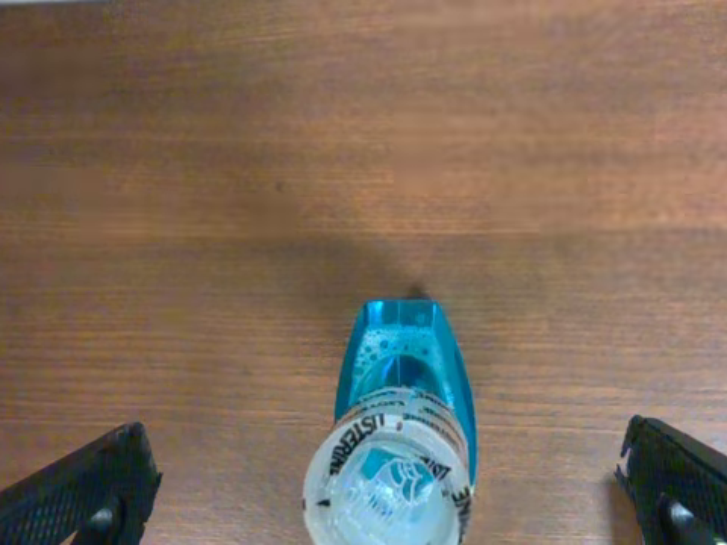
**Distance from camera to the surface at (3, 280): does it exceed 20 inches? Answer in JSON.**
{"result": false}

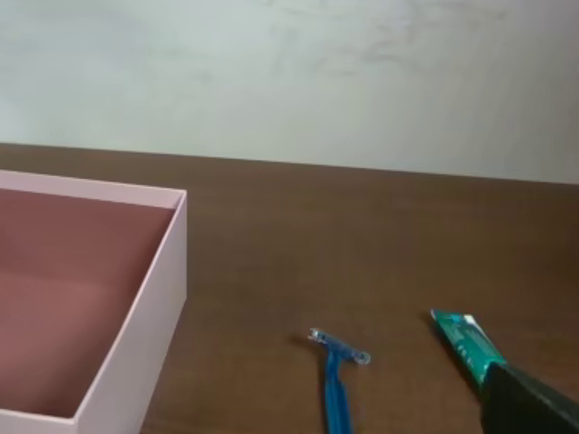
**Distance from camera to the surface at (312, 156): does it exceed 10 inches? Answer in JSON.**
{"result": true}

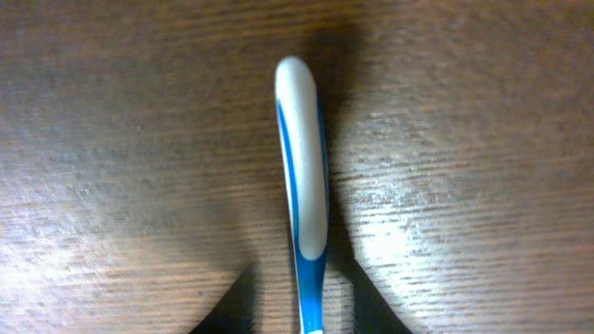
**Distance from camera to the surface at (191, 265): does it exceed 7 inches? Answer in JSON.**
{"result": false}

